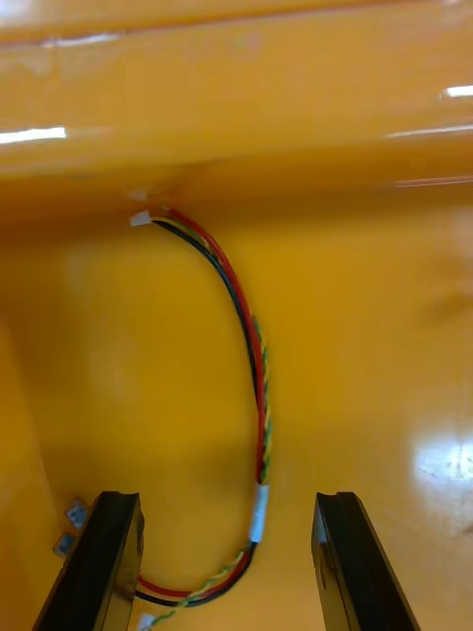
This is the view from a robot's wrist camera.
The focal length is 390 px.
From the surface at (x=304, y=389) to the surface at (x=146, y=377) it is 0.052 metres.
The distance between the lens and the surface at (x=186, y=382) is 0.127 metres.
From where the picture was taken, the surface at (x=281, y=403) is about 0.128 metres away.
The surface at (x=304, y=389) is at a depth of 0.126 metres.
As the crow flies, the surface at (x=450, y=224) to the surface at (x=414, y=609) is 0.148 metres.
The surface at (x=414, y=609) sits 0.151 metres from the camera.
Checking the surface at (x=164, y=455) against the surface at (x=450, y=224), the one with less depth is the surface at (x=450, y=224).
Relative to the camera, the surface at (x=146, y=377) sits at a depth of 0.126 metres.
